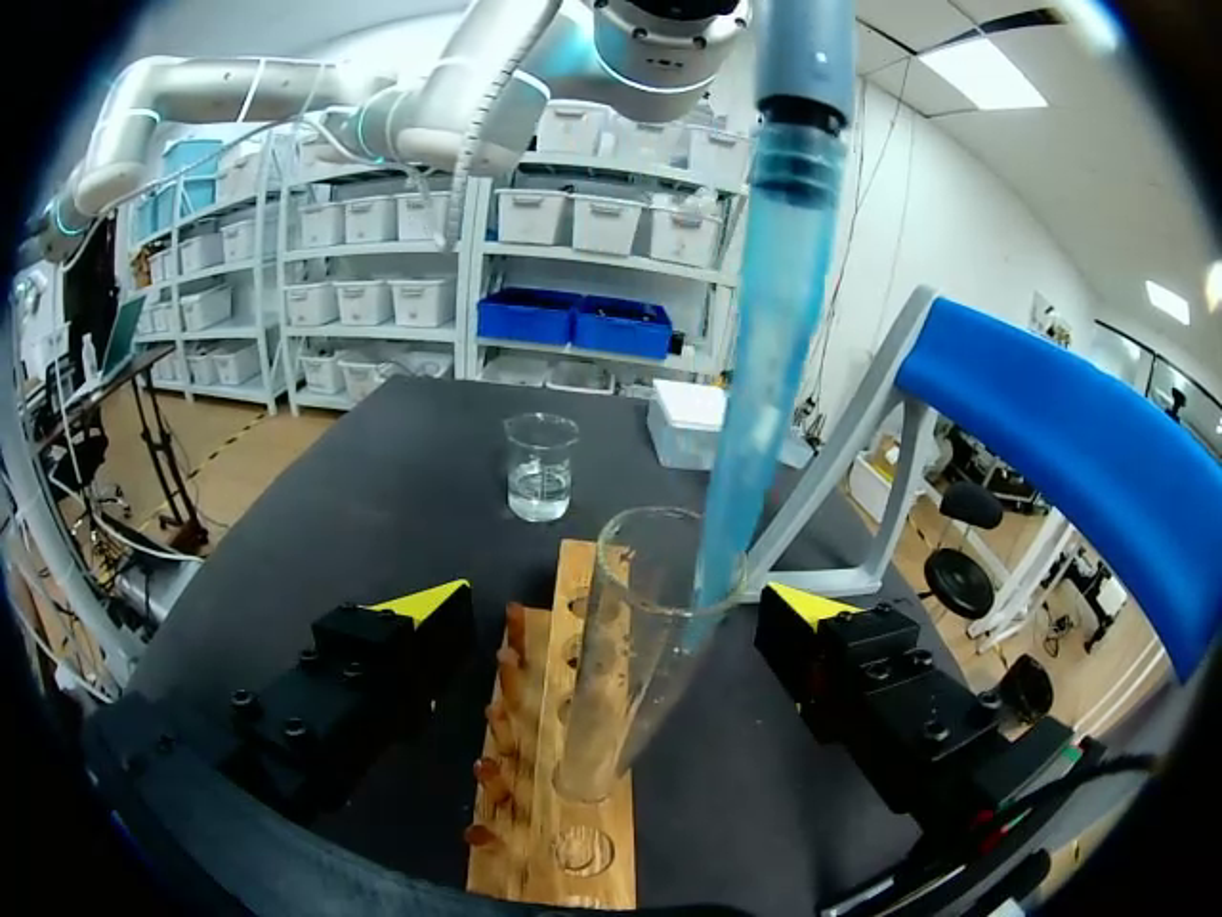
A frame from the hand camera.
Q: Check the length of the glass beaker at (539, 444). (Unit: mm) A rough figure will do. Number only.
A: 97
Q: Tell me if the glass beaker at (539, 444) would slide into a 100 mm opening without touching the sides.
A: yes
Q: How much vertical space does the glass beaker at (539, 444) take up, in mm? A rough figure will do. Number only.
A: 80
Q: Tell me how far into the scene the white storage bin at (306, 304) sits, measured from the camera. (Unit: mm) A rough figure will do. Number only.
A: 1517
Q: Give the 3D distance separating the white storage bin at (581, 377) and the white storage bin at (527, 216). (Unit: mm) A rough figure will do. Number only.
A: 887
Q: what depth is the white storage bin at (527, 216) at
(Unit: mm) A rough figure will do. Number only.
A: 1405
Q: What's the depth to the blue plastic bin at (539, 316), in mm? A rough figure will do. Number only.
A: 1598
